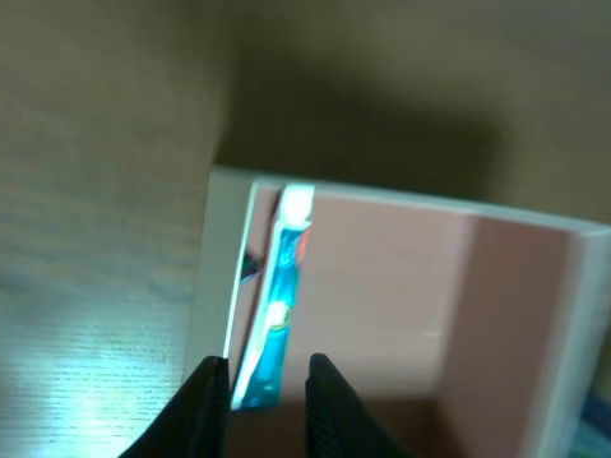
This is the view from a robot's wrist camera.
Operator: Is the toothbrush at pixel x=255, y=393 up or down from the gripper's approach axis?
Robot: down
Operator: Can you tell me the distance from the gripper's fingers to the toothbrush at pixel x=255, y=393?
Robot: 17.7 cm
